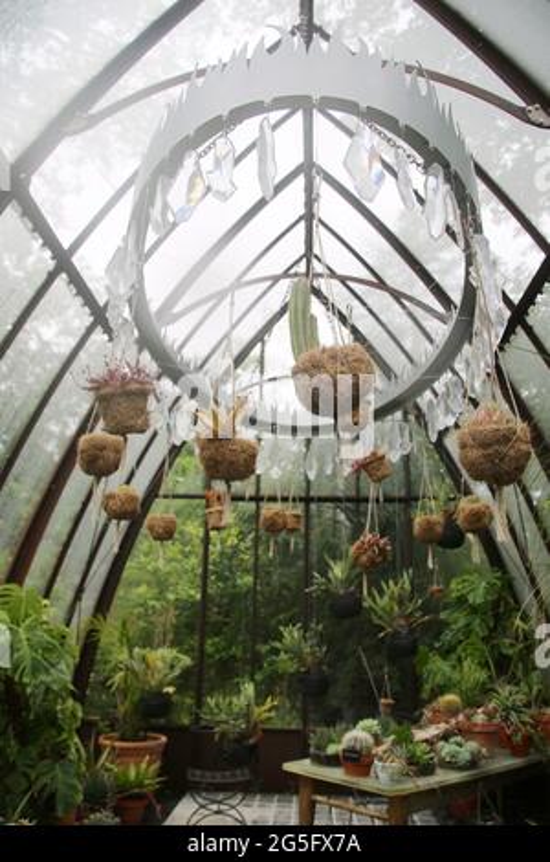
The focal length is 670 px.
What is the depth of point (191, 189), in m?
2.492
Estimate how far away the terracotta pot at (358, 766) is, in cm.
425.4
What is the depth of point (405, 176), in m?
2.422
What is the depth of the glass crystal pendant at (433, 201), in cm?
253.7
